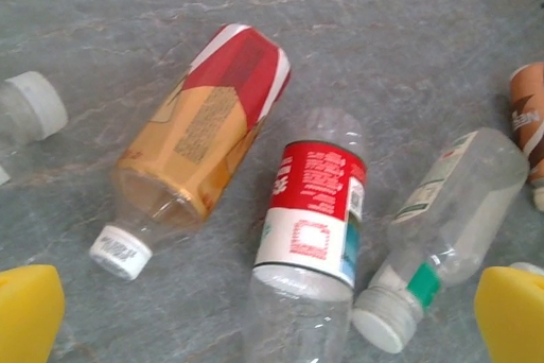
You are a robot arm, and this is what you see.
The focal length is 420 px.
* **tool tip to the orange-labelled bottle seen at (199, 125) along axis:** 15.6 cm
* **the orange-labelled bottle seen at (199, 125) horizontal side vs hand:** left
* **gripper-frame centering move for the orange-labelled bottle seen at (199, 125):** left: 4.1 cm; down: 3.4 cm
